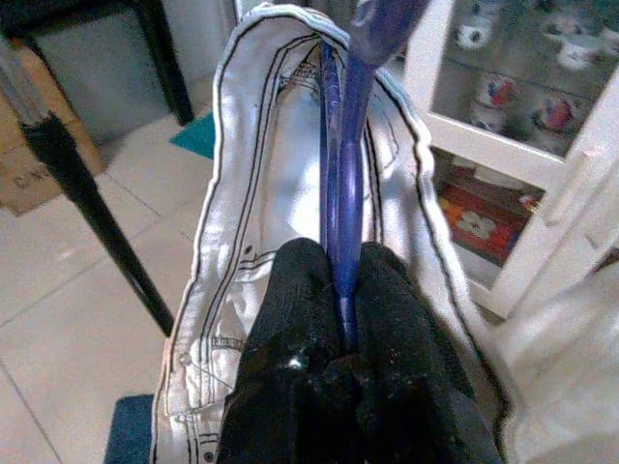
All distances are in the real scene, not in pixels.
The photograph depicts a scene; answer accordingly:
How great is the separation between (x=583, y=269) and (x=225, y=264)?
67.1 cm

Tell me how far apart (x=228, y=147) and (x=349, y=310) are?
0.10 m

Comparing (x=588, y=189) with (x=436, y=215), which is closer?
(x=436, y=215)

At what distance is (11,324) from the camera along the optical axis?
953mm

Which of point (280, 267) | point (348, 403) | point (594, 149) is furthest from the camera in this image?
point (594, 149)

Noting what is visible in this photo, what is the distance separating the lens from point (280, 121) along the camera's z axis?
0.16 meters

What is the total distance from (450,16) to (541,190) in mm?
324

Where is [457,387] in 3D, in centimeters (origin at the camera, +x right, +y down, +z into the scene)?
(2.3, 2.5, 6.0)

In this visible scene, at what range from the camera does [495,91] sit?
2.165 feet

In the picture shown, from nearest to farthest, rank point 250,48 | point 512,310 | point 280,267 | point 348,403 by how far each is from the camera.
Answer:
1. point 348,403
2. point 280,267
3. point 250,48
4. point 512,310

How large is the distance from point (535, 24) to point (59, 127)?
0.66 meters

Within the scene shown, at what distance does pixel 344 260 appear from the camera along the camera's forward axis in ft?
0.25

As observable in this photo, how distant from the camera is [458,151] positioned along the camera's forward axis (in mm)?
667

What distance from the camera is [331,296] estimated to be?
0.242 ft

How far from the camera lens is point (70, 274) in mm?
1036

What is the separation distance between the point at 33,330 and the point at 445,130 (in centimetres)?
103.4

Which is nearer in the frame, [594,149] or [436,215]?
[436,215]

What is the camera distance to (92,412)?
31.79 inches

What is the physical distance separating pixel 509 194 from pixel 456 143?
14.9 cm

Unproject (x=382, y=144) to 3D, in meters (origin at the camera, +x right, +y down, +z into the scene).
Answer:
(0.021, -0.024, 0.114)

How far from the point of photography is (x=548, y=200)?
60.8 cm

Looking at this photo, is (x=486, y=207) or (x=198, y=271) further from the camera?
(x=486, y=207)

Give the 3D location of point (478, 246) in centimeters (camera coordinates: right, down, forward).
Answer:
(38.7, 4.5, 89.4)
